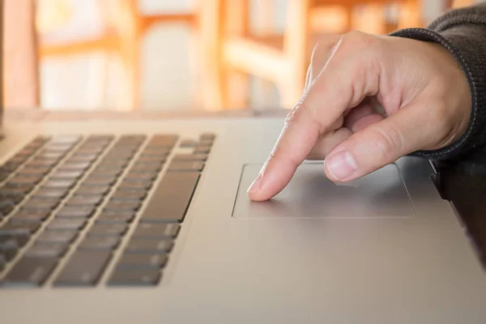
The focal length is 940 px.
The black key seen at (171,198) sits 41.5 cm from the camera.
